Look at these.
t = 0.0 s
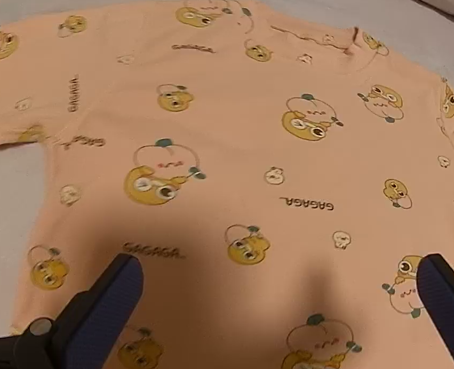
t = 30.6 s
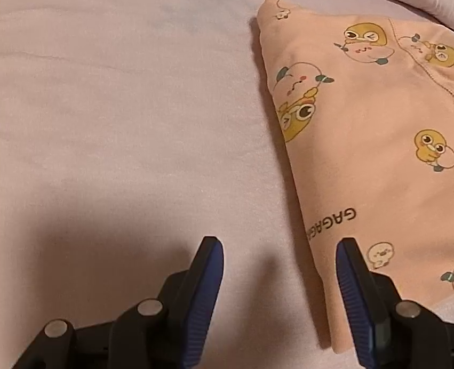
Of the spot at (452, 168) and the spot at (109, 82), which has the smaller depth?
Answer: spot at (452, 168)
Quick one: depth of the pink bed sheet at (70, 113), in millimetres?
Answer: 175
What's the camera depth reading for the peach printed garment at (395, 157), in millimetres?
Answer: 156
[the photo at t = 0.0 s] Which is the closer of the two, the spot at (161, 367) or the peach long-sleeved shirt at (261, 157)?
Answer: spot at (161, 367)
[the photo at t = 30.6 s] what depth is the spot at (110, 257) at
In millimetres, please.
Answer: 147
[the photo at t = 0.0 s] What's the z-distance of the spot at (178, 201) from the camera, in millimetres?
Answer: 189
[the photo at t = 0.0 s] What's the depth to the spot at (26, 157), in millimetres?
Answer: 187
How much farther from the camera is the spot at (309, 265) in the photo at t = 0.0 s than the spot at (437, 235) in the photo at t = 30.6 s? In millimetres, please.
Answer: 47
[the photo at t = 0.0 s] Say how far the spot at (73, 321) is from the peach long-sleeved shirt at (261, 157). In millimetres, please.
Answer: 157
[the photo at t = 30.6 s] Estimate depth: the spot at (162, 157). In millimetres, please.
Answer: 177
